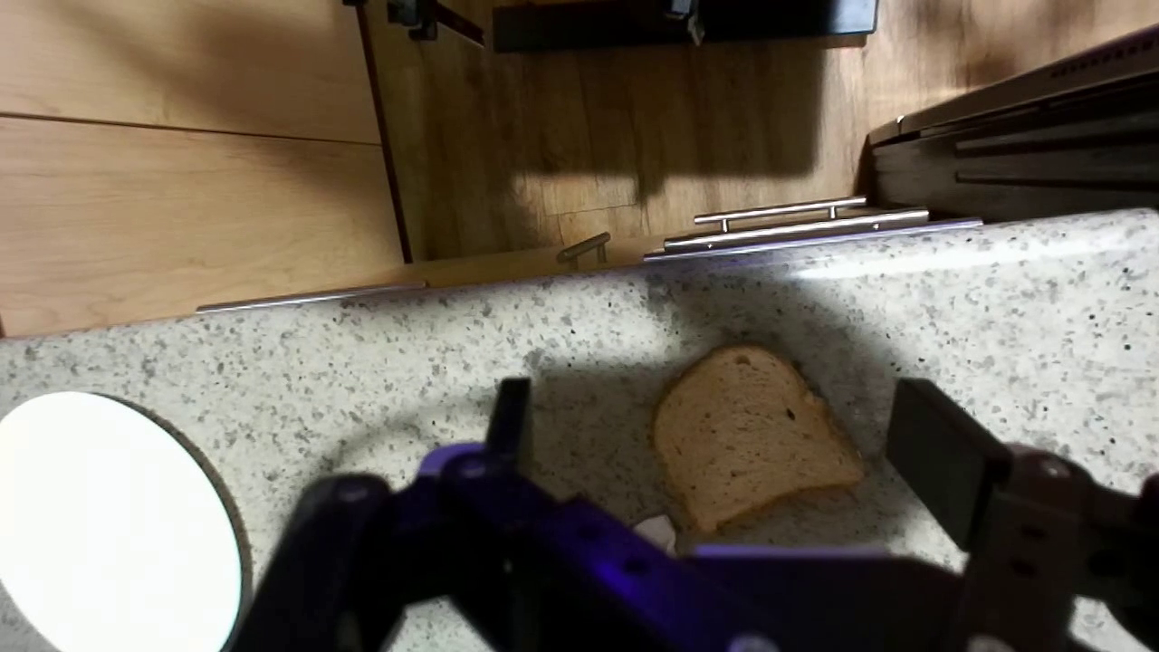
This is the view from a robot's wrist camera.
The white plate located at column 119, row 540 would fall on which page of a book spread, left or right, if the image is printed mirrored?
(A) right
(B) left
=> A
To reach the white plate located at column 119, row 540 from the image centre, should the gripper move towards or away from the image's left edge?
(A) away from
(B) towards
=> B
